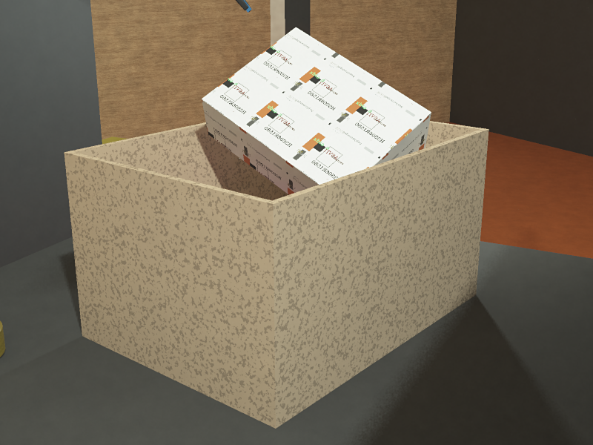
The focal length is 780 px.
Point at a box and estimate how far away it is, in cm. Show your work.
Location: (311, 116)
Edges: (275, 184), (351, 62)
Span in pixels = √((351 - 275)² + (184 - 62)²) = 144 px
Physical span ≈ 17.2 cm
Distance from the camera = focal length · physical span / span in pixels = 780 · 17.2 / 144 = 93.2 cm
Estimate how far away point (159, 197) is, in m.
0.757
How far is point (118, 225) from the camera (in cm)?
81.3
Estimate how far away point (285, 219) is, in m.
0.680
